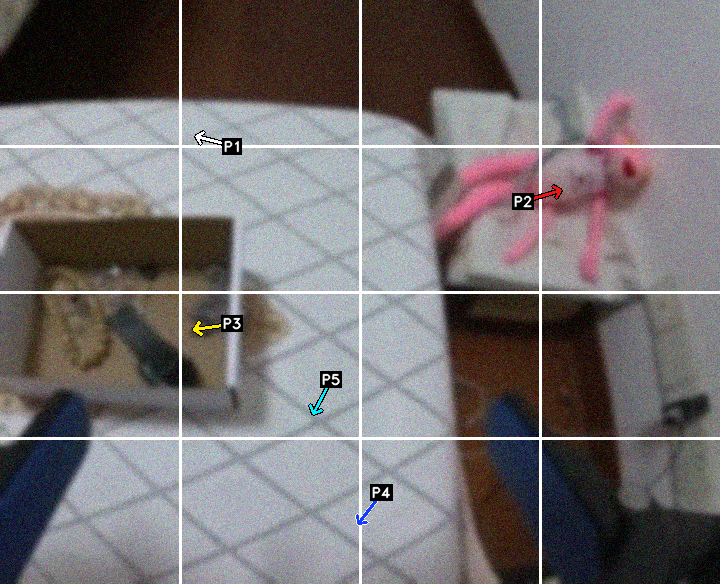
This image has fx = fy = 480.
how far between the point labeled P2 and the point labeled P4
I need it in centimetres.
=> 67.5 centimeters
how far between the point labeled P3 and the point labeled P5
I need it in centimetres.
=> 11.0 centimeters
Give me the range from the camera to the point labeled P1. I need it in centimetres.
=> 43.0 centimeters
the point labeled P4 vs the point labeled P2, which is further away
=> the point labeled P2
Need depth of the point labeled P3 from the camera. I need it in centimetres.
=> 34.6 centimeters
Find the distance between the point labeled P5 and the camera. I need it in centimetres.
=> 34.5 centimeters
